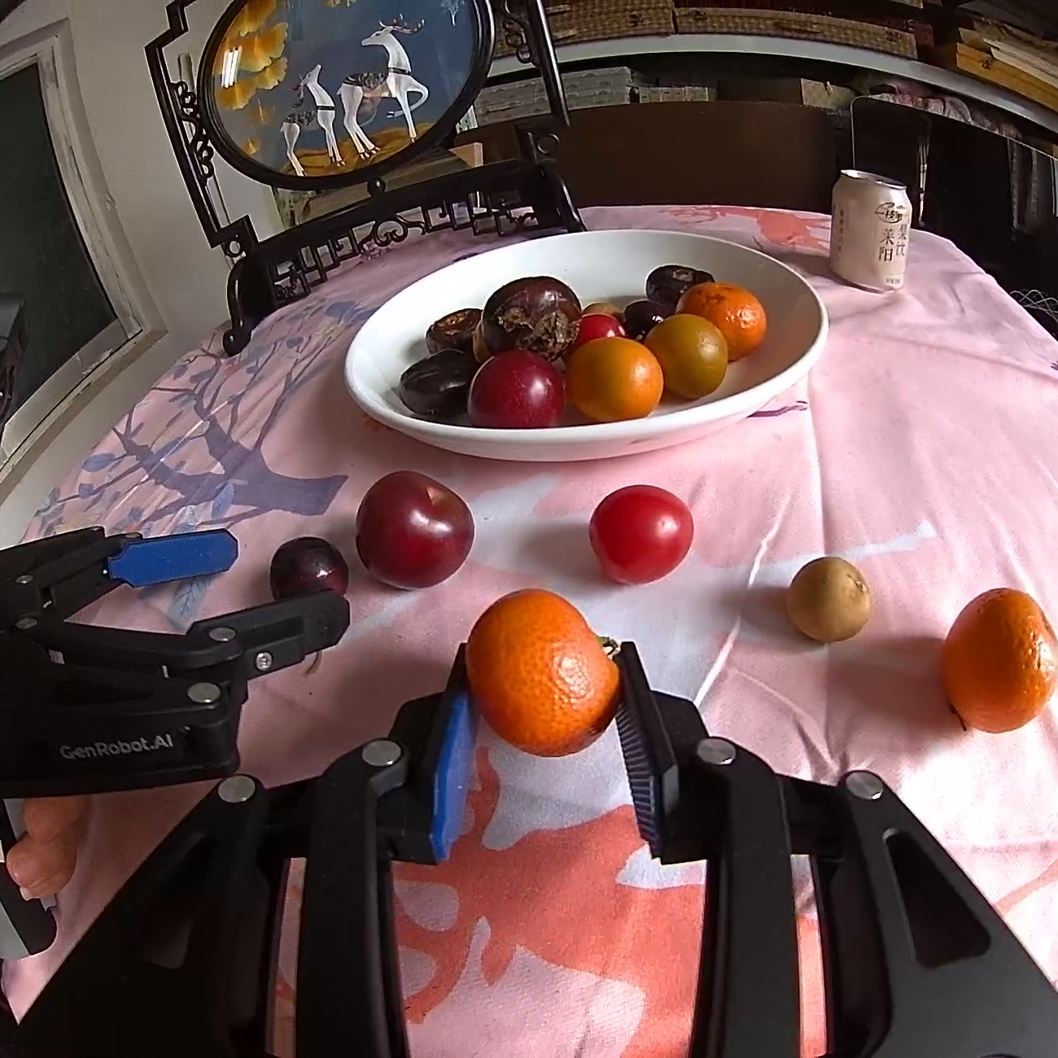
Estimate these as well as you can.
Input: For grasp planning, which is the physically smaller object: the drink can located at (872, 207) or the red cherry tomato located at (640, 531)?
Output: red cherry tomato
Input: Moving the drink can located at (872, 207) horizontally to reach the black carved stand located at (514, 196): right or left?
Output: left
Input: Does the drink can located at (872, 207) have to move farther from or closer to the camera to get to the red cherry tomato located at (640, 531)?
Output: closer
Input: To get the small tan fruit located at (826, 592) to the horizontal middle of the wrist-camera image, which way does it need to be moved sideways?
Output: left
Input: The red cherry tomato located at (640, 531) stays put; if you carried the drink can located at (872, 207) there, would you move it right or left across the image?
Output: left
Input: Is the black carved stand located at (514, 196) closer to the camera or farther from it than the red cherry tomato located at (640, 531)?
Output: farther
